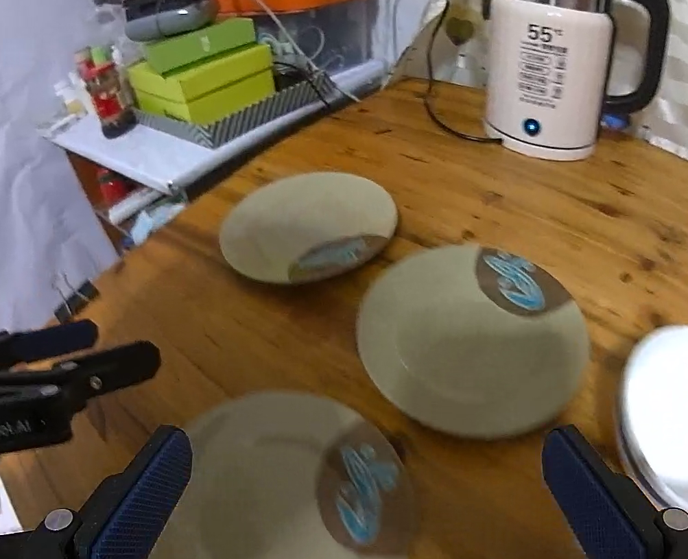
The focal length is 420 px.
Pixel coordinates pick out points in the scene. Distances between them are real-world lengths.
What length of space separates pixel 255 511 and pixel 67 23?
1151 millimetres

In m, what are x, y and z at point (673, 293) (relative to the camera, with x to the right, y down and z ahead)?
(0.271, 0.007, 0.271)

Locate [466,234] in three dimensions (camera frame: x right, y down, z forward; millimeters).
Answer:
(103, -39, 345)

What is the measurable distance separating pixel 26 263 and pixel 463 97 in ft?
3.69

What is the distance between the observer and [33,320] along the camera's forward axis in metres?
0.99

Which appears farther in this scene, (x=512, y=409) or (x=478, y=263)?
(x=478, y=263)

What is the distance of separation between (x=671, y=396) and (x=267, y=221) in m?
0.34

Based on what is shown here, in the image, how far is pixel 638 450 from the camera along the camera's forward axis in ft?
0.47

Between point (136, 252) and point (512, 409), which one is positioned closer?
point (512, 409)

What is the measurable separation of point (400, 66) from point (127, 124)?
18.95 inches

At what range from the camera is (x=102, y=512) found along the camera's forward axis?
0.216 ft

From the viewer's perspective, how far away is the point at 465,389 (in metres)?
0.24

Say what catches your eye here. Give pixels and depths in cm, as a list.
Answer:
- kettle (551, 68): 35.6 cm

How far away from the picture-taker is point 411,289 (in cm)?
28.8

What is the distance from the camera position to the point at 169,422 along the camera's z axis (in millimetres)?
251

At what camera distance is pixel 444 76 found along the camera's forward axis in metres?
0.66

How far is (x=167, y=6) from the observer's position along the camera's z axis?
0.48 metres

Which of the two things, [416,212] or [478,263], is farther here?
[416,212]
